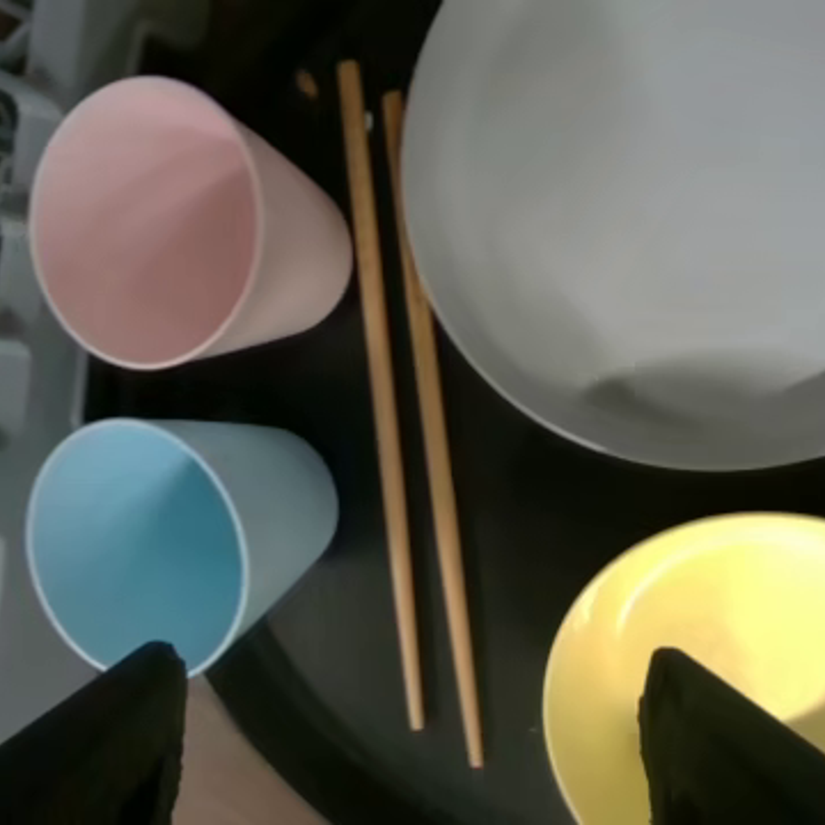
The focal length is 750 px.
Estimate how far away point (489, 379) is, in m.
0.238
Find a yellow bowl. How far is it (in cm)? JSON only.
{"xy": [823, 619], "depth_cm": 22.7}
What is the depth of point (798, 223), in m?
0.223
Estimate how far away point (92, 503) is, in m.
0.230
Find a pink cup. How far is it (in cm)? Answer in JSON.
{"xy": [193, 255], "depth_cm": 24.7}
